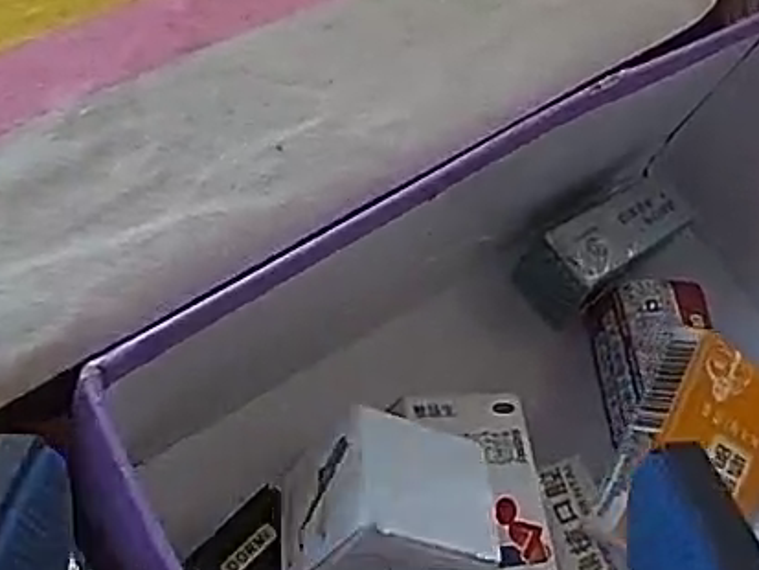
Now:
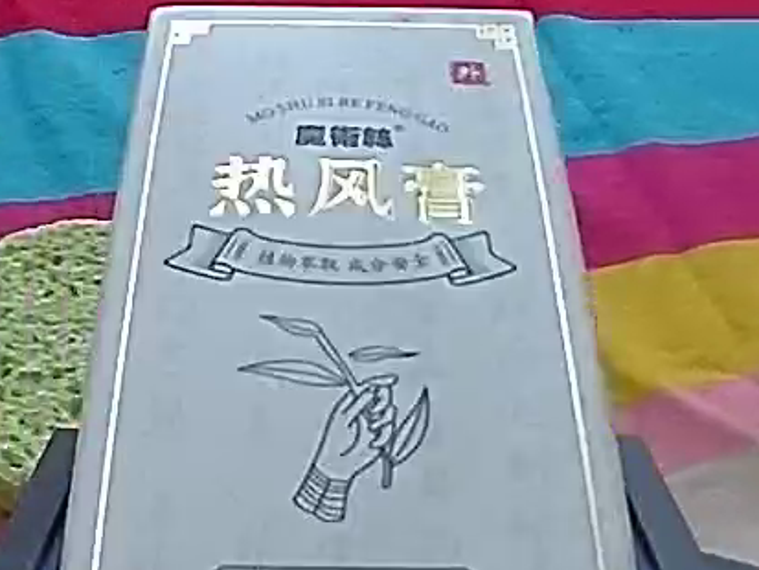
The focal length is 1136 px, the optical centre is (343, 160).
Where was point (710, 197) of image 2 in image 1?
out of view
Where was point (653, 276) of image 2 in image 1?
out of view
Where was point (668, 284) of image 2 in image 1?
out of view
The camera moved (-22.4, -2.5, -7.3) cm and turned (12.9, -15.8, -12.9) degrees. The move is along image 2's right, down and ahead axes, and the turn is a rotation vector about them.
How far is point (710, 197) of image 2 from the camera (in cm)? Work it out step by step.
Match in image 1: out of view, so can't triangulate
Estimated depth ≈ 35.9 cm
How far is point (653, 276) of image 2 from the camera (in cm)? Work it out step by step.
Match in image 1: out of view, so can't triangulate
Estimated depth ≈ 32.7 cm
